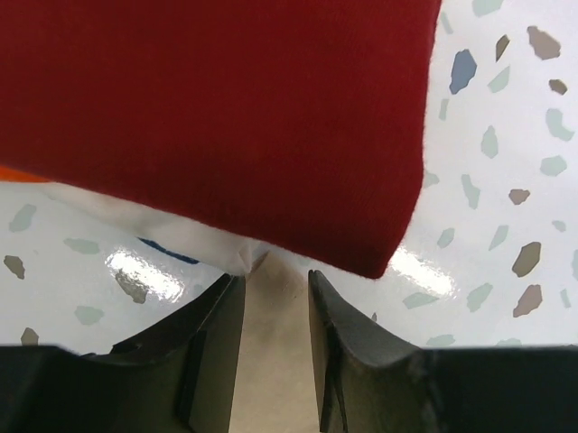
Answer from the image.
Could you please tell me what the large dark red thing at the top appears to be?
It appears to be a piece of dark red fabric, possibly a garment.

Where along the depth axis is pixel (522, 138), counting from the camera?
0.178 metres

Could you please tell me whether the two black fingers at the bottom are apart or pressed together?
They are apart.

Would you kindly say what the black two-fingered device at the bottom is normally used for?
It is normally used for gripping and picking up objects.

